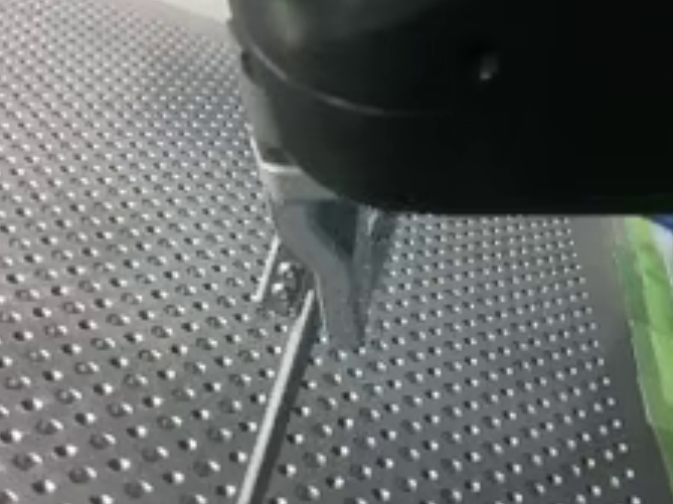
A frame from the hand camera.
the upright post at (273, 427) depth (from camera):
29.7 centimetres.
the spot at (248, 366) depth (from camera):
42.5 centimetres.
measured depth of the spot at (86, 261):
46.9 centimetres.
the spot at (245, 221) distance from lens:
55.2 centimetres.
